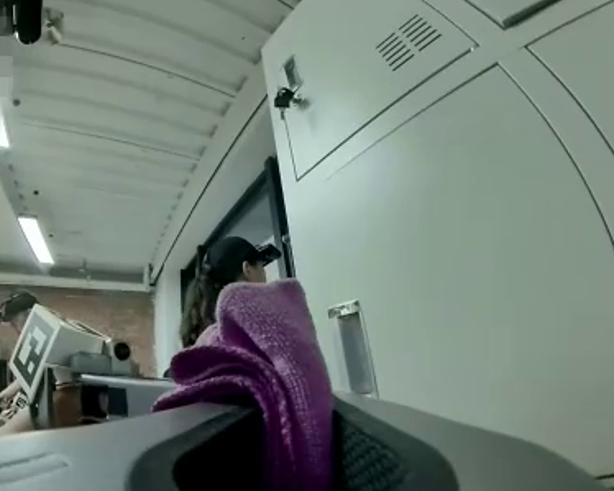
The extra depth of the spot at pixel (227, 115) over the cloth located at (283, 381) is 1.748m.
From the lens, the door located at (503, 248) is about 0.155m away.
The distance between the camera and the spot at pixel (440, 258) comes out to 0.190m.
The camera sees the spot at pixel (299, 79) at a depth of 0.386m.
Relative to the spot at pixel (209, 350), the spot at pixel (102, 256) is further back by 3.249m.
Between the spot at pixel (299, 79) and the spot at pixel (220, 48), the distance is 1.491m.
